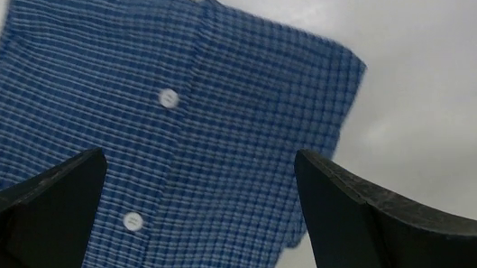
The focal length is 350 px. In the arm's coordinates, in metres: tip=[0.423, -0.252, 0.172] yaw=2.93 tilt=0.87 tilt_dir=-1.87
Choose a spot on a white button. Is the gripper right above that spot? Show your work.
White button: at (133, 219)
Going straight down, the gripper lands at: (190, 135)
Error right in the picture ~ -0.041 m
Error up in the picture ~ -0.060 m
Picture right, in the arm's axes = (cos(yaw), sin(yaw)) = (cos(2.93), sin(2.93)) = (-0.978, 0.210)
Picture up, in the arm's axes = (-sin(yaw), cos(yaw)) = (-0.210, -0.978)
Move = error right * picture right + error up * picture up = -0.041 * (-0.978, 0.210) + (-0.060) * (-0.210, -0.978) = (0.053, 0.050) m
Target = tip + move = (0.423, -0.252) + (0.053, 0.050) = (0.476, -0.202) m
Distance to move = sqrt(0.053**2 + 0.050**2) = 0.073 m
Lined up (within 0.02 m)? 0.073 >= 0.02, so no
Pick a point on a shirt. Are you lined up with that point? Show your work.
Shirt: at (198, 95)
Going straight down, the gripper lands at: (190, 135)
Error right in the picture ~ 0.006 m
Error up in the picture ~ 0.029 m
Picture right, in the arm's axes = (cos(yaw), sin(yaw)) = (cos(2.93), sin(2.93)) = (-0.978, 0.210)
Picture up, in the arm's axes = (-sin(yaw), cos(yaw)) = (-0.210, -0.978)
Move = error right * picture right + error up * picture up = 0.006 * (-0.978, 0.210) + 0.029 * (-0.210, -0.978) = (-0.012, -0.027) m
Target = tip + move = (0.423, -0.252) + (-0.012, -0.027) = (0.411, -0.279) m
Distance to move = sqrt((-0.012)**2 + (-0.027)**2) = 0.030 m
Lined up (within 0.02 m)? 0.030 >= 0.02, so no
